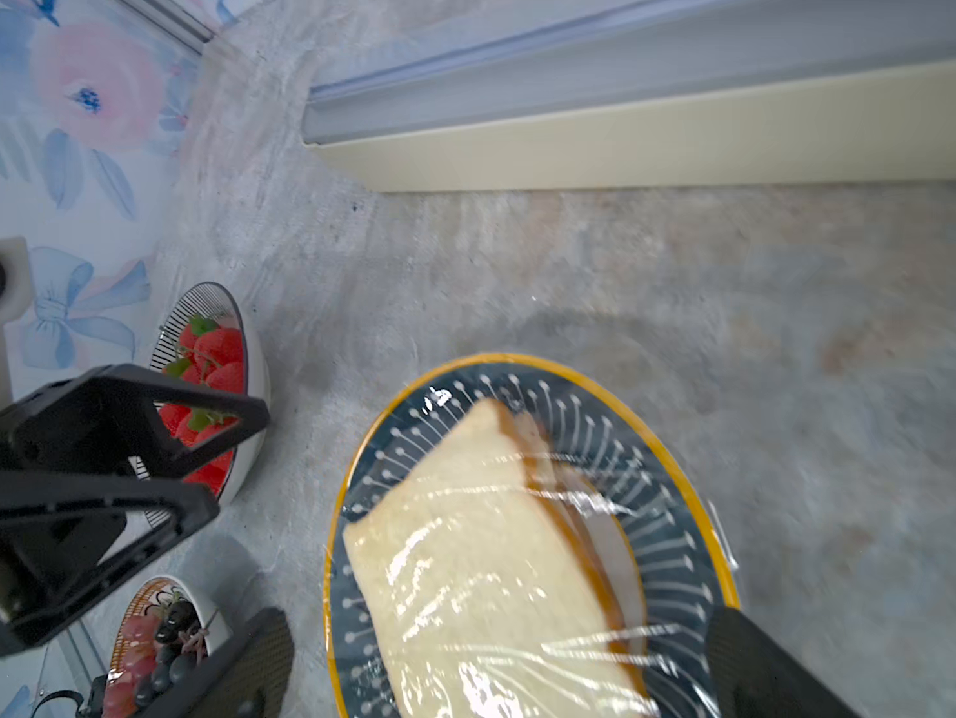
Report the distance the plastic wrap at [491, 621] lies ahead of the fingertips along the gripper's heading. 5.1 centimeters in the pointing direction.
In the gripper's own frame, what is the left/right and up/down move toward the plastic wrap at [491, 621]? Go 0.7 centimeters left and 6.7 centimeters down.
